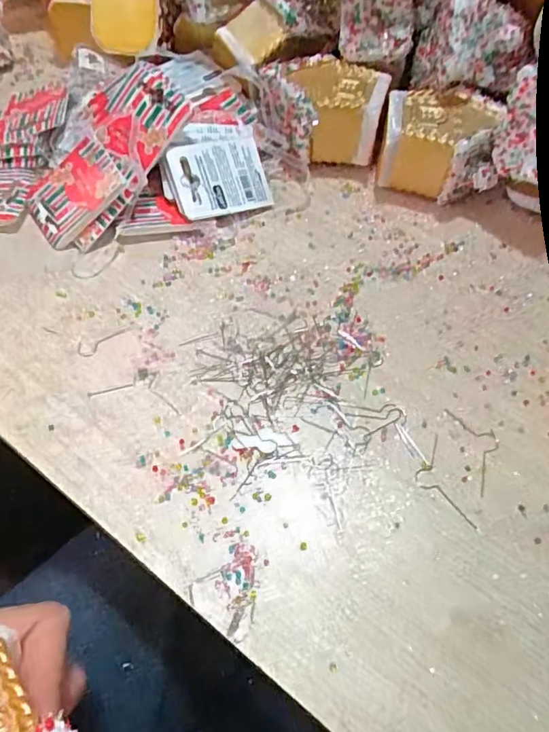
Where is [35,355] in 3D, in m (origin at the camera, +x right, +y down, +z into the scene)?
(-0.121, -0.005, 0.263)

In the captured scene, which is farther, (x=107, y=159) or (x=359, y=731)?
(x=107, y=159)

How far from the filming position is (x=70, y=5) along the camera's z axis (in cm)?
38.0

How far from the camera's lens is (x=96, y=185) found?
0.296 meters

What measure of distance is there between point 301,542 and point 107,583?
0.428 feet

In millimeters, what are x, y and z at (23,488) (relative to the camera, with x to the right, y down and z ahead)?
(-223, 109, 461)

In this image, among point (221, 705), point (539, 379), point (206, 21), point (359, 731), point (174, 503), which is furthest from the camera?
point (206, 21)

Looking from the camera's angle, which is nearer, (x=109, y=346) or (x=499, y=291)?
(x=109, y=346)

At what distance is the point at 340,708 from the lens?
18.5cm

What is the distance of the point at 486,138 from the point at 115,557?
322mm

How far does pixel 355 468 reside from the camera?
235mm

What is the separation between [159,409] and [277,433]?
0.058 metres

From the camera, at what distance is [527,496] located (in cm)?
23.0

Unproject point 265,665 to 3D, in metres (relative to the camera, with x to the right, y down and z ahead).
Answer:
(-0.003, 0.110, 0.192)

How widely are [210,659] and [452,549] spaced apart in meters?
0.155

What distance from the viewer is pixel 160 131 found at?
0.983 ft

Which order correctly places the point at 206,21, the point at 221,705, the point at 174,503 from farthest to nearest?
1. the point at 206,21
2. the point at 221,705
3. the point at 174,503

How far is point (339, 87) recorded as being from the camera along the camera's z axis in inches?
12.87

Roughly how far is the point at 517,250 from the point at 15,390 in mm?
291

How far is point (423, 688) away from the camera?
7.46 inches

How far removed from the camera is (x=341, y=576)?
0.689 feet

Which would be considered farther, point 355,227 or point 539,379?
point 355,227

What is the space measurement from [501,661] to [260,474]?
116 millimetres
